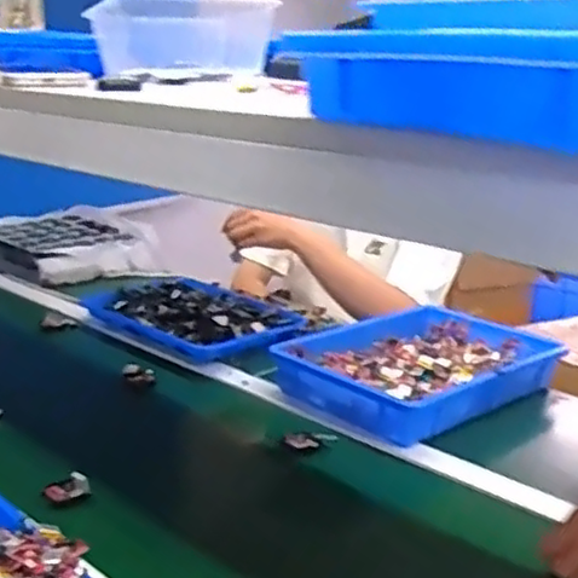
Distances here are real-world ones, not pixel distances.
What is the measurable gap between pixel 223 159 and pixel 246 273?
667mm

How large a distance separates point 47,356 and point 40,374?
0.032 meters

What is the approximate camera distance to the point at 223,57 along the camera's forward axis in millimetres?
801

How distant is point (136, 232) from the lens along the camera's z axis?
1613 millimetres

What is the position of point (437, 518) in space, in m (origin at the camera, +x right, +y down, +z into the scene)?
(0.177, 0.275, 0.974)

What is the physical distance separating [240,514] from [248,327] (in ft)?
1.257

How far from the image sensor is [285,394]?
1.073 m

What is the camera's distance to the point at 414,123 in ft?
1.305

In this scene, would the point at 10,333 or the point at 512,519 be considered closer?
the point at 512,519

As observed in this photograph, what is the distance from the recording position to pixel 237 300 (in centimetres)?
129.2

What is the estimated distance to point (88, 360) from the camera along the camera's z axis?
129.0 cm

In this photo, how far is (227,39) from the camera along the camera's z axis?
78.9cm

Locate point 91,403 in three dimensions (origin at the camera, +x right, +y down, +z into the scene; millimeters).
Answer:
(-322, 186, 1278)

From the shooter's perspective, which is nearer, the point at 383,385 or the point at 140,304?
the point at 383,385

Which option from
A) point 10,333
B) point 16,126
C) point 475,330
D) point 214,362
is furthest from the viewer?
point 10,333

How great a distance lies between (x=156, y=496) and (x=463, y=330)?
582mm

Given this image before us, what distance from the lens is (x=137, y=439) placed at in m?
1.322

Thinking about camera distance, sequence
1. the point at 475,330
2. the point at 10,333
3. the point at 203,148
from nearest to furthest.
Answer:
the point at 203,148 < the point at 475,330 < the point at 10,333

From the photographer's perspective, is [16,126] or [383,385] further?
[383,385]

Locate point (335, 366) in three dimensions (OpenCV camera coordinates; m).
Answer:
(0.062, 0.106, 1.094)

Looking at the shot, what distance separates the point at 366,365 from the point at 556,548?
0.435m

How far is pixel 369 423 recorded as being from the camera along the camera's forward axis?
94.3 cm

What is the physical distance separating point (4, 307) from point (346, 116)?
1207 mm
